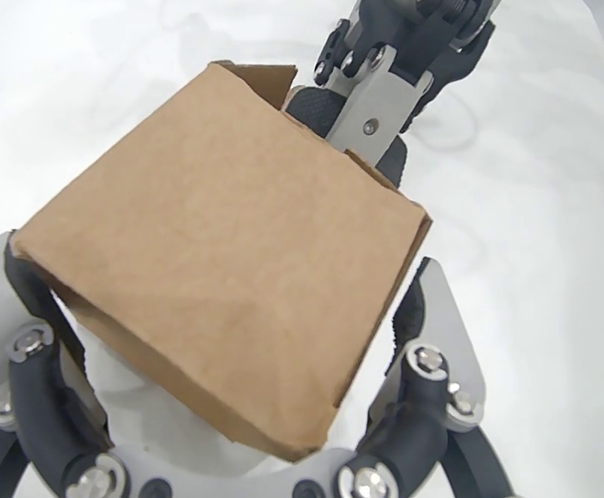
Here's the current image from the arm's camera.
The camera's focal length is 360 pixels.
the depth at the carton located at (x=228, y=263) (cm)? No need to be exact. 9 cm
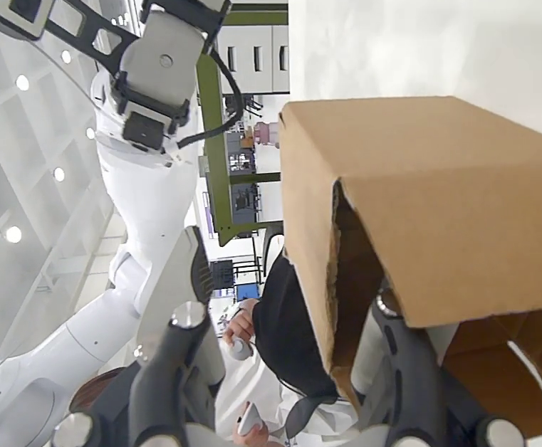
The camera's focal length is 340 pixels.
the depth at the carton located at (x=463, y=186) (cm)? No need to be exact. 8 cm
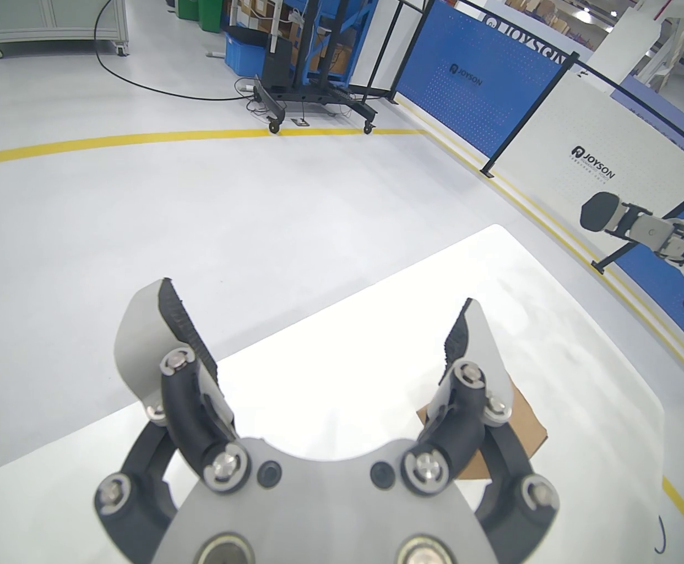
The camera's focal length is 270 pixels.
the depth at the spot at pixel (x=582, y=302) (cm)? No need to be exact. 201 cm
